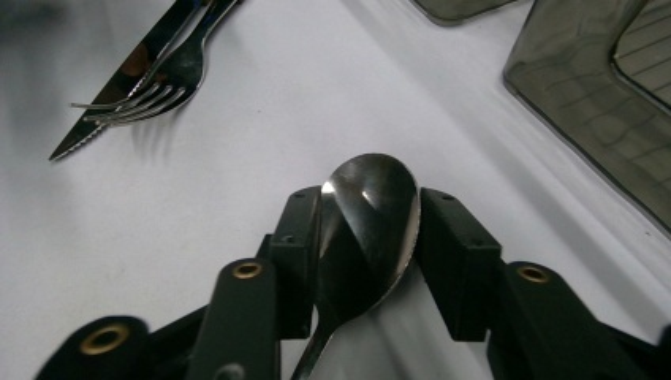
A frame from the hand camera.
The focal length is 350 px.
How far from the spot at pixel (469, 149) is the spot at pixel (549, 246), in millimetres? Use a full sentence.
As the crow flies, the spot at pixel (549, 246) to the spot at pixel (469, 149) is 42 mm.
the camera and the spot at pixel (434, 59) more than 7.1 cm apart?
Yes
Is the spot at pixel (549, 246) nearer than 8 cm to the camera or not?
No
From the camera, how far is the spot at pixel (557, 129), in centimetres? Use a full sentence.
The estimated depth of the spot at pixel (557, 129) from the camera is 12.6 cm.
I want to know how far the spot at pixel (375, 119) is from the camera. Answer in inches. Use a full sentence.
Looking through the camera, the spot at pixel (375, 119) is about 5.4 in away.
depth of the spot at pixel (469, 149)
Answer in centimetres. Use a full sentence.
The spot at pixel (469, 149) is at a depth of 12.8 cm.
